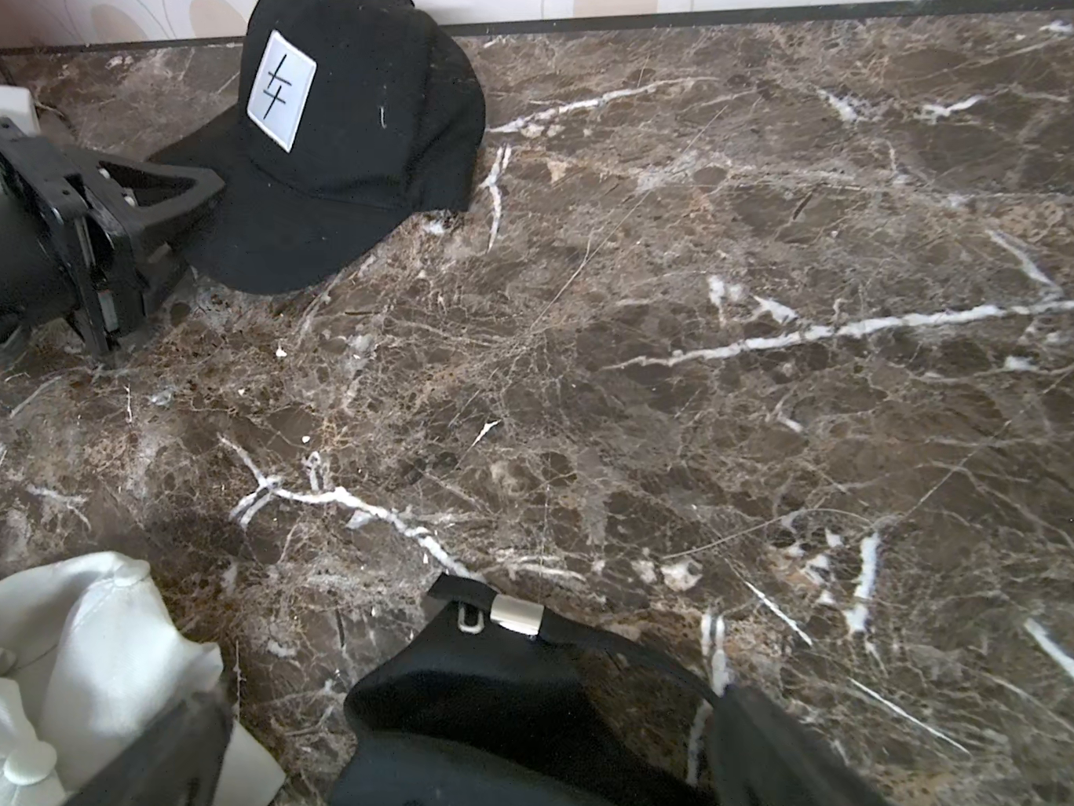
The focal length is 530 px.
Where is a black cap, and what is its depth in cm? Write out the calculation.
Pixel: (346, 142)
Edge pixels: (239, 288), (424, 12)
Apparent size = √((424 - 239)² + (288 - 12)²) = 332 px
Physical size ≈ 18.8 cm
Distance = focal length × physical size / apparent size = 530 × 18.8 / 332 = 30.0 cm
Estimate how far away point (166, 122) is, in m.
0.411
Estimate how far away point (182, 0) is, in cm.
44.8
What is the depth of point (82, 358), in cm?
35.0
